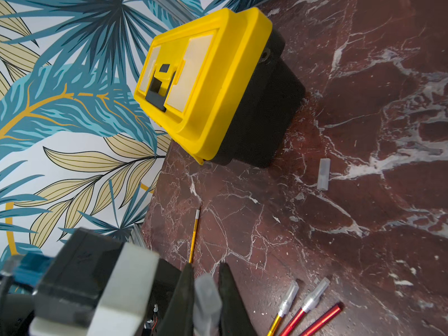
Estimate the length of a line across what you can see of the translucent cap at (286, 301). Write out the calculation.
True span: about 5.1 cm
Edge pixels: (280, 316), (296, 282)
Span in the image = sqrt((296 - 280)^2 + (316 - 282)^2) = 38 px
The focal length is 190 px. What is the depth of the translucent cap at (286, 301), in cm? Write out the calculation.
Distance = focal length * true span / span in the image = 190 * 5.1 / 38 = 25.5 cm
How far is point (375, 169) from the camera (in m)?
0.219
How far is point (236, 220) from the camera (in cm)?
36.1
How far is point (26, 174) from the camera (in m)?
0.533
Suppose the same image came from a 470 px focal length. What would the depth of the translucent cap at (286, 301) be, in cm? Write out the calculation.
Distance = focal length * true span / span in the image = 470 * 5.1 / 38 = 63.1 cm
